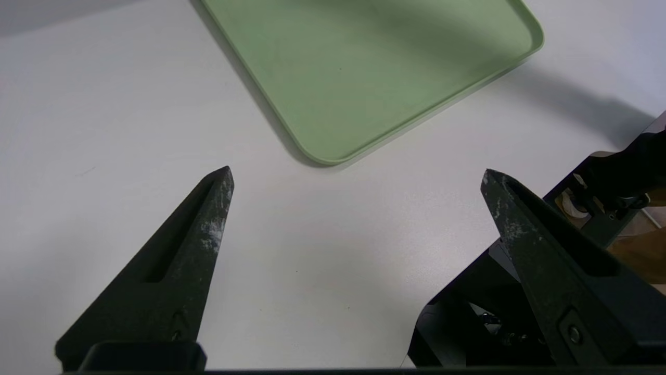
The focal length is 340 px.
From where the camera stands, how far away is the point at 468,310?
16.50 inches

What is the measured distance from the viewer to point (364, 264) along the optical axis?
0.939ft

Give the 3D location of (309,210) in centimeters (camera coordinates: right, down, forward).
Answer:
(-1.9, 1.8, 28.7)

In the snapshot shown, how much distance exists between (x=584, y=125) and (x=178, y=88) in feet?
1.54

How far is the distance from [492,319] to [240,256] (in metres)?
0.34

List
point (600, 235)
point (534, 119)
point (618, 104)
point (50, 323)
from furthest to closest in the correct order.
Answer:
point (600, 235) > point (618, 104) > point (534, 119) > point (50, 323)

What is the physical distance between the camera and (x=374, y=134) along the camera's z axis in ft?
1.07

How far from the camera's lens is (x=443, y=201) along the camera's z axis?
1.072ft

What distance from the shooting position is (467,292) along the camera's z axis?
15.42 inches

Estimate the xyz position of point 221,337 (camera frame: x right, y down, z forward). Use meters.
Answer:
(-0.080, 0.107, 0.240)

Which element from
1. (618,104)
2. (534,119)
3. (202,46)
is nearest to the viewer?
(202,46)

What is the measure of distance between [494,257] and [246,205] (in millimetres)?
312

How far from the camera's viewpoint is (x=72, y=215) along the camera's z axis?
0.24 meters

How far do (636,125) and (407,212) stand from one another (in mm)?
381

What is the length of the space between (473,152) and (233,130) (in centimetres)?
24.5

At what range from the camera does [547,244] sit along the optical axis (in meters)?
0.09

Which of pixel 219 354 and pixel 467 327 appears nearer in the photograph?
pixel 219 354

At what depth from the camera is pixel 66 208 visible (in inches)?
9.36

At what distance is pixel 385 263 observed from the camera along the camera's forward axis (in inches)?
11.48

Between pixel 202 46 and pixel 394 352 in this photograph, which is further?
pixel 202 46

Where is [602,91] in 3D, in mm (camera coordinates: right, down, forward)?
(365, -132, 448)

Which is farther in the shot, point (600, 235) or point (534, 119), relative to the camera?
point (600, 235)

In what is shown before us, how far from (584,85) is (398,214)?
0.34 metres
